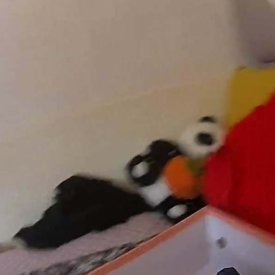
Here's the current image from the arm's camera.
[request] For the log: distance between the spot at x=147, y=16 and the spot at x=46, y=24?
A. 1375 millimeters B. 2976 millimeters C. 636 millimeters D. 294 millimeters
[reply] D.
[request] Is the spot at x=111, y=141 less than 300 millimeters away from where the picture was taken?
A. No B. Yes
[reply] A.
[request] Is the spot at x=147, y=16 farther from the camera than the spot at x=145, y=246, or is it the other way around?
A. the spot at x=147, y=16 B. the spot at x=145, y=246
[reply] A.
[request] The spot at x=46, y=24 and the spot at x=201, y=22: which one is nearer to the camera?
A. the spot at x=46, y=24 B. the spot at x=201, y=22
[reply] A.
